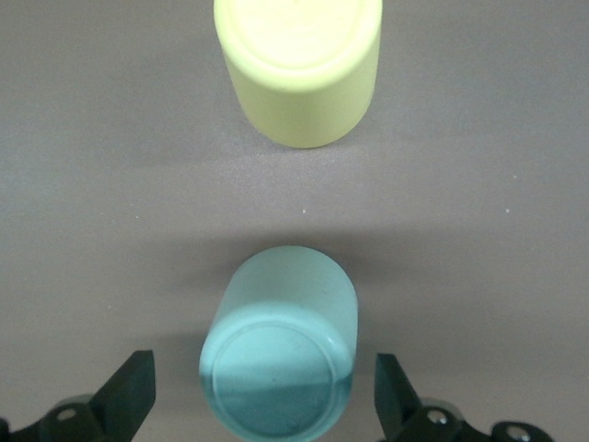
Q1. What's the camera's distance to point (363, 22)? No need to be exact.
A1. 12 centimeters

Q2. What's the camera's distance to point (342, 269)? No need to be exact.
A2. 21 centimeters

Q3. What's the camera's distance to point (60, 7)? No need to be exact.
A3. 21 centimeters

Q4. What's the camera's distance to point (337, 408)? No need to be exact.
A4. 13 centimeters

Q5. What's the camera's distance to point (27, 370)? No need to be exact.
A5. 22 centimeters

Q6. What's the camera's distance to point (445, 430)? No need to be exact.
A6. 10 centimeters

